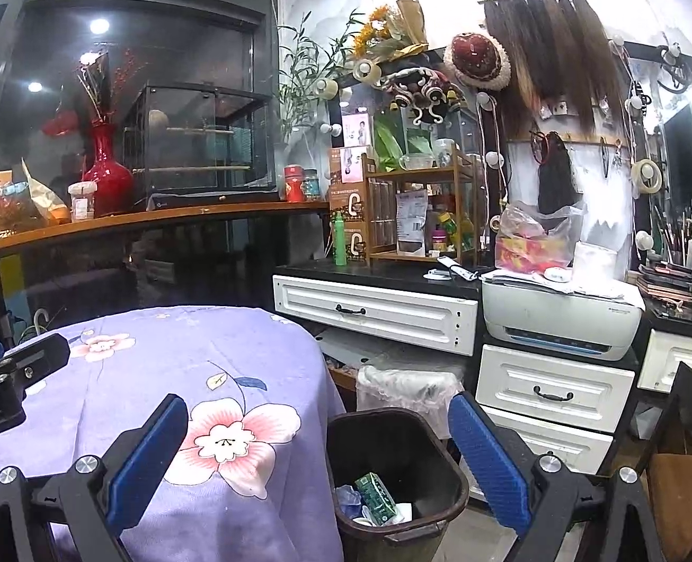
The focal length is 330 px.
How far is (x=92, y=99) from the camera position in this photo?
2.747 feet

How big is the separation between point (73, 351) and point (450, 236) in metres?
1.145

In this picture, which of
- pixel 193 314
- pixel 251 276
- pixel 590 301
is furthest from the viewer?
pixel 251 276

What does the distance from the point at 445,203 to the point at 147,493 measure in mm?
1160

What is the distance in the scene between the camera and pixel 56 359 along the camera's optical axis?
114mm

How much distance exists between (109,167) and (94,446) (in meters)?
1.127

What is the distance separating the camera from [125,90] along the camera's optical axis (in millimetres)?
954

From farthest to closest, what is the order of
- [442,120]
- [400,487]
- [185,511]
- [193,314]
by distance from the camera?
[442,120]
[193,314]
[400,487]
[185,511]

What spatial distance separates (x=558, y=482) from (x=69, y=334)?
916 mm

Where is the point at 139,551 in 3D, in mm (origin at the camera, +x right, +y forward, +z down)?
(-159, 150, 213)

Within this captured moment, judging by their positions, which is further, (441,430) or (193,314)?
(441,430)

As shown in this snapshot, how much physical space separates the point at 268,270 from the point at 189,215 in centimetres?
84.0

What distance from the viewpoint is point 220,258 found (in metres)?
1.892

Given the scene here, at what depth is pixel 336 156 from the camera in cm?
128.8

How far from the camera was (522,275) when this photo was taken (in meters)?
0.683

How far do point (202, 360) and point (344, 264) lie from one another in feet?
2.615

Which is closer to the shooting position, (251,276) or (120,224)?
(120,224)

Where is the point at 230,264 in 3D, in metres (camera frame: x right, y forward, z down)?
(-0.700, 1.904, -0.110)

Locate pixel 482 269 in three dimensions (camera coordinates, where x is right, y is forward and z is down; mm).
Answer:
(400, 897, -37)

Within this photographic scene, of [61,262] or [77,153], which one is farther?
[61,262]

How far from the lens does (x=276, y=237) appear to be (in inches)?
69.21

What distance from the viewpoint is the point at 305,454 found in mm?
321

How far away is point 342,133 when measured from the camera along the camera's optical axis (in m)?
1.398
